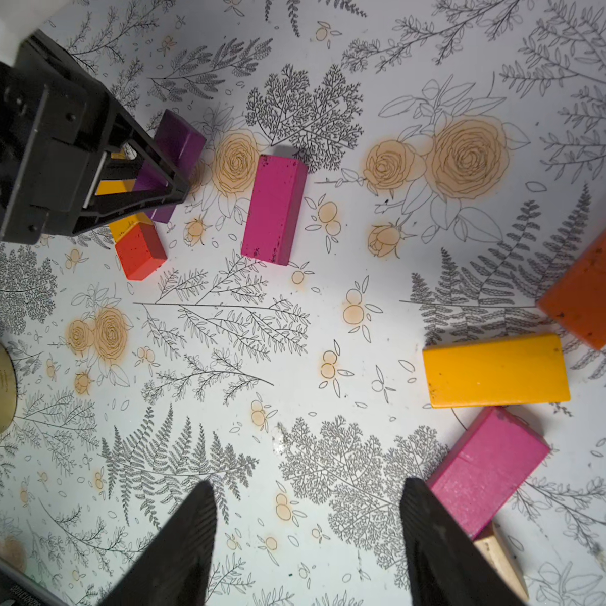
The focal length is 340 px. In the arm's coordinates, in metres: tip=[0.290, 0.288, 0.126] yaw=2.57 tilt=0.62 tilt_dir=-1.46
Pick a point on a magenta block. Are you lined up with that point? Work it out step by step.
Magenta block: at (498, 453)
Spot straight below the gripper: (385, 399)
Gap right in the picture ≈ 0.057 m
Gap up in the picture ≈ -0.015 m
Picture right, in the arm's axes = (cos(yaw), sin(yaw)) = (cos(2.57), sin(2.57)) = (-0.841, 0.541)
Picture up, in the arm's axes = (-sin(yaw), cos(yaw)) = (-0.541, -0.841)
Move = gap right × picture right + gap up × picture up = 0.057 × (-0.841, 0.541) + (-0.015) × (-0.541, -0.841) = (-0.040, 0.043) m
New position = tip + move = (0.290, 0.288) + (-0.040, 0.043) = (0.250, 0.331) m
Distance to move = √((-0.040)² + 0.043²) = 0.059 m
Lined up (within 0.02 m)? 0.059 ≥ 0.02, so no
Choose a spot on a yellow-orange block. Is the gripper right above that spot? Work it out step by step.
Yellow-orange block: at (501, 371)
Spot straight below the gripper: (385, 399)
Gap right in the picture ≈ 0.058 m
Gap up in the picture ≈ 0.023 m
Picture right, in the arm's axes = (cos(yaw), sin(yaw)) = (cos(2.57), sin(2.57)) = (-0.841, 0.541)
Picture up, in the arm's axes = (-sin(yaw), cos(yaw)) = (-0.541, -0.841)
Move = gap right × picture right + gap up × picture up = 0.058 × (-0.841, 0.541) + 0.023 × (-0.541, -0.841) = (-0.061, 0.012) m
New position = tip + move = (0.290, 0.288) + (-0.061, 0.012) = (0.229, 0.300) m
Distance to move = √((-0.061)² + 0.012²) = 0.062 m
Lined up (within 0.02 m)? 0.062 ≥ 0.02, so no
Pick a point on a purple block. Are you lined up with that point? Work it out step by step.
Purple block: at (178, 140)
Spot straight below the gripper: (385, 399)
Gap right in the picture ≈ -0.119 m
Gap up in the picture ≈ 0.145 m
Picture right, in the arm's axes = (cos(yaw), sin(yaw)) = (cos(2.57), sin(2.57)) = (-0.841, 0.541)
Picture up, in the arm's axes = (-sin(yaw), cos(yaw)) = (-0.541, -0.841)
Move = gap right × picture right + gap up × picture up = -0.119 × (-0.841, 0.541) + 0.145 × (-0.541, -0.841) = (0.022, -0.186) m
New position = tip + move = (0.290, 0.288) + (0.022, -0.186) = (0.312, 0.102) m
Distance to move = √(0.022² + (-0.186)²) = 0.187 m
Lined up (within 0.02 m)? 0.187 ≥ 0.02, so no
